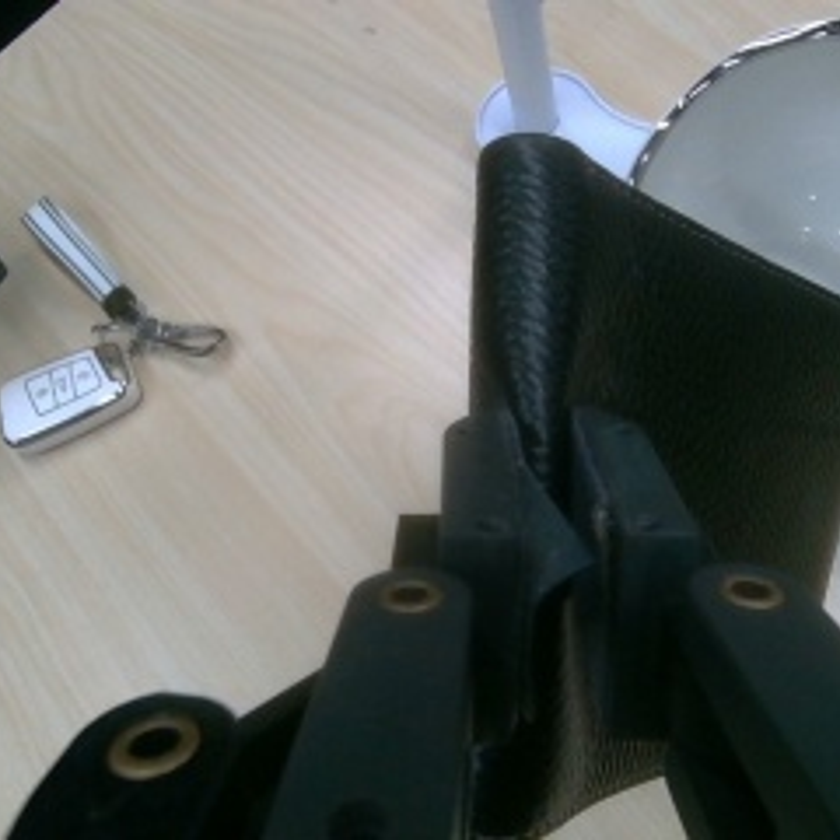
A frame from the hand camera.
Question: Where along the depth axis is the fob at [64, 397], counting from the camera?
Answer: The fob at [64, 397] sits about 357 mm away.

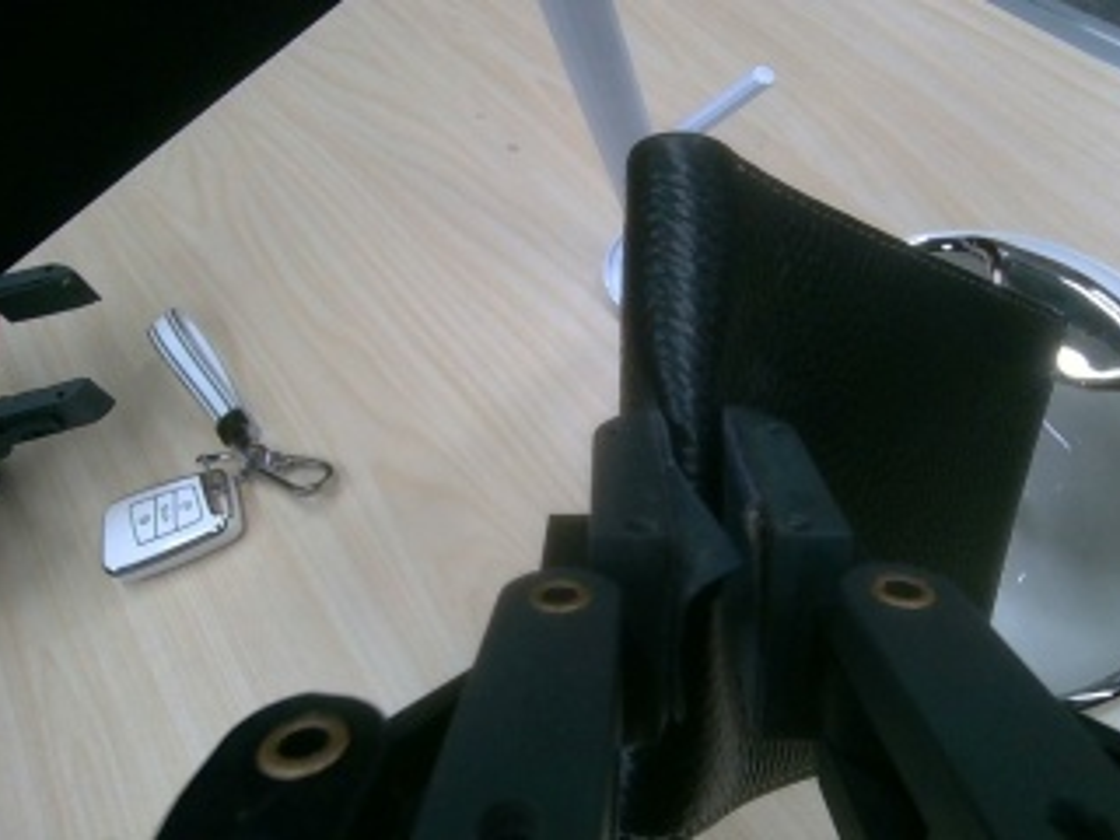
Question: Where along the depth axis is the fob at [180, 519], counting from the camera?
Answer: The fob at [180, 519] sits about 343 mm away.

